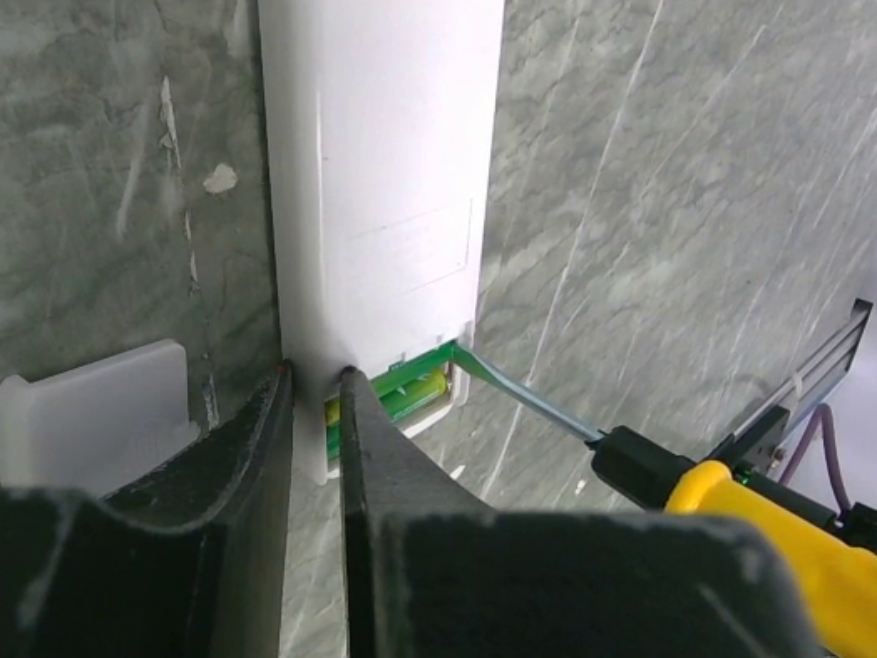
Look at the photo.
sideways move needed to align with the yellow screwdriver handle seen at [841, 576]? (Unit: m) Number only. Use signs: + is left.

-0.094

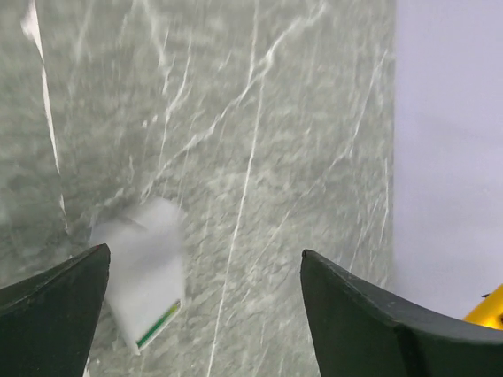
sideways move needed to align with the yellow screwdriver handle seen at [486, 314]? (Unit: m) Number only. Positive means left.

-0.168

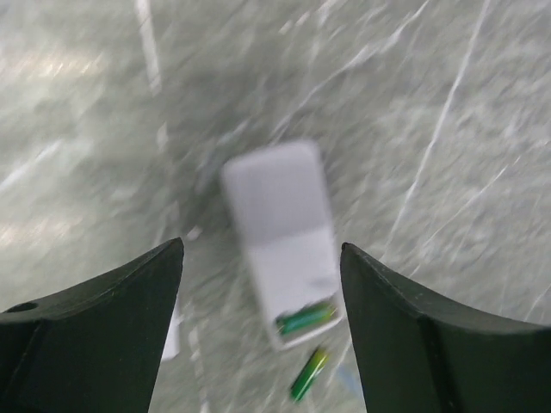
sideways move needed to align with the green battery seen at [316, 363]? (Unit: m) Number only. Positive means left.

-0.037

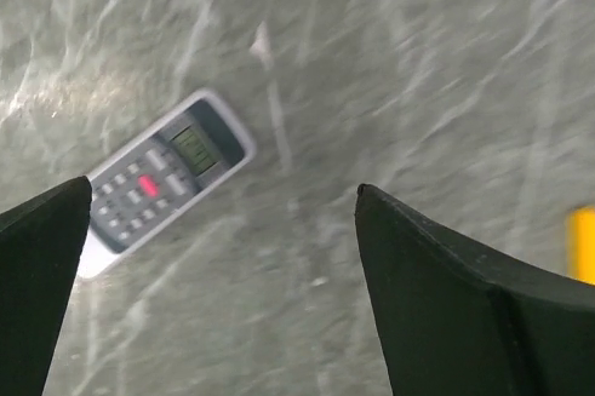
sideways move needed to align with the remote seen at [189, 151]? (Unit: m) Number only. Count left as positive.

0.026

